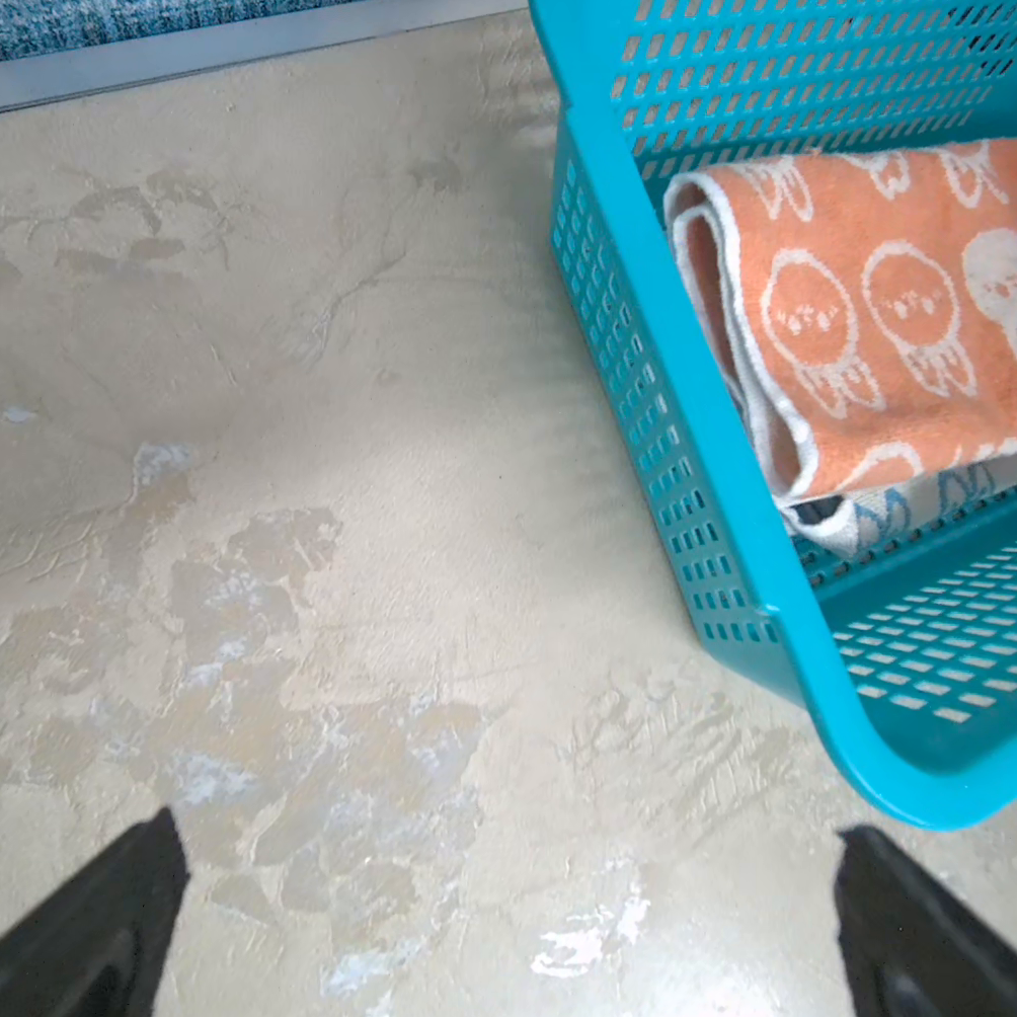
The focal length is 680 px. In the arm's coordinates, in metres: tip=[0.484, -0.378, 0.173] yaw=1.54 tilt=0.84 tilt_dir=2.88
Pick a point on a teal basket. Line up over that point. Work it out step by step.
Teal basket: at (778, 31)
Where the gripper would land: (390, 793)
Offset right in the picture: about 0.131 m
Offset up in the picture: about 0.261 m
Picture right, in the arm's axes = (cos(yaw), sin(yaw)) = (cos(1.54), sin(1.54)) = (0.031, 1.000)
Picture up, in the arm's axes = (-sin(yaw), cos(yaw)) = (-1.000, 0.031)
Move = offset right * picture right + offset up * picture up = 0.131 * (0.031, 1.000) + 0.261 * (-1.000, 0.031) = (-0.257, 0.139) m
New position = tip + move = (0.484, -0.378) + (-0.257, 0.139) = (0.227, -0.239) m
Length of the move = sqrt((-0.257)^2 + 0.139^2) = 0.292 m
Lined up to begin with (within 0.02 m)? 0.292 >= 0.02, so no
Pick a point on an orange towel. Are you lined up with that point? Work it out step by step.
Orange towel: at (913, 335)
Where the gripper would land: (390, 793)
Offset right in the picture: about 0.200 m
Offset up in the picture: about 0.160 m
Picture right, in the arm's axes = (cos(yaw), sin(yaw)) = (cos(1.54), sin(1.54)) = (0.031, 1.000)
Picture up, in the arm's axes = (-sin(yaw), cos(yaw)) = (-1.000, 0.031)
Move = offset right * picture right + offset up * picture up = 0.200 * (0.031, 1.000) + 0.160 * (-1.000, 0.031) = (-0.154, 0.205) m
New position = tip + move = (0.484, -0.378) + (-0.154, 0.205) = (0.330, -0.173) m
Length of the move = sqrt((-0.154)^2 + 0.205^2) = 0.256 m
Lined up (within 0.02 m)? 0.256 >= 0.02, so no
